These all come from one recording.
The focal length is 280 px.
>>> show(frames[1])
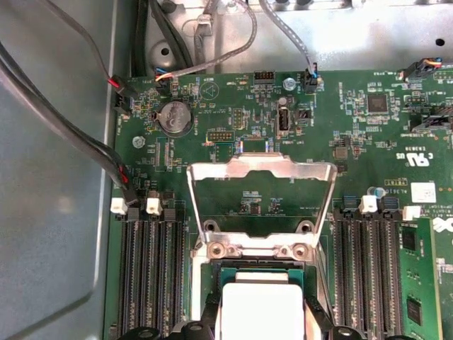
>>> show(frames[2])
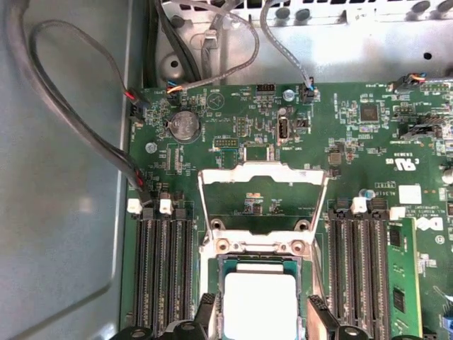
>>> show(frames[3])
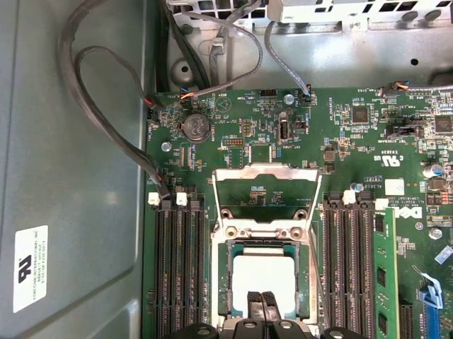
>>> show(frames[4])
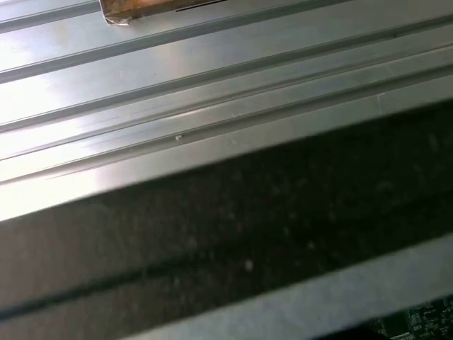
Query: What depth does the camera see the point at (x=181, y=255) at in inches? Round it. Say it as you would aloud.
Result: Seven inches.
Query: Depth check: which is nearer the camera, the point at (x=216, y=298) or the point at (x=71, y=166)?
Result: The point at (x=216, y=298).
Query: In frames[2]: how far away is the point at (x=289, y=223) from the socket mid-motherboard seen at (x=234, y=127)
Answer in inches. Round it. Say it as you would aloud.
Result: Three inches.
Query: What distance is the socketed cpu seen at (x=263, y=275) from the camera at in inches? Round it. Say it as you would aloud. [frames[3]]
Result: Eight inches.
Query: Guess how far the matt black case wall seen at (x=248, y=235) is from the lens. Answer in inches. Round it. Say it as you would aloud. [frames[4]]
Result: Seven inches.
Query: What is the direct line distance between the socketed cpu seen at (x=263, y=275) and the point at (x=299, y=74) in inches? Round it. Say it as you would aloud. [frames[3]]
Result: Six inches.
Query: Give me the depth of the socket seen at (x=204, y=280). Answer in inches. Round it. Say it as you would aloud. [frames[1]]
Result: Six inches.
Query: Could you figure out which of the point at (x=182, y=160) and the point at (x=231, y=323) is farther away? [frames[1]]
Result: The point at (x=182, y=160).
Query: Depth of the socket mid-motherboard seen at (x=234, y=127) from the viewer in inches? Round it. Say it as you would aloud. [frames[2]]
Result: Eight inches.
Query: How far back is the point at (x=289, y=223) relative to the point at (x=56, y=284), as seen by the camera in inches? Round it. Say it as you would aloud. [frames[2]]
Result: Two inches.
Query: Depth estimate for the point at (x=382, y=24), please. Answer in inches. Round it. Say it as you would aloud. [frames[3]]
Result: Nine inches.
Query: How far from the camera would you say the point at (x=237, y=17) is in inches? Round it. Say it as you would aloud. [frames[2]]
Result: Seven inches.
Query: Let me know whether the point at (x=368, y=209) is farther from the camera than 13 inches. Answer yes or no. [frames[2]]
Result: No.
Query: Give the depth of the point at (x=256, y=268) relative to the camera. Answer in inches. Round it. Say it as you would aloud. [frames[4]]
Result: Seven inches.
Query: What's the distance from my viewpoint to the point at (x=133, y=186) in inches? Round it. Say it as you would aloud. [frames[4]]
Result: Eight inches.
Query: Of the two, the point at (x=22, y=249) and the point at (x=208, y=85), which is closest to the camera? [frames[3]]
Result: The point at (x=22, y=249).
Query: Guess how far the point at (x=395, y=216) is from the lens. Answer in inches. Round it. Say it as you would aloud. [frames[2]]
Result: Six inches.
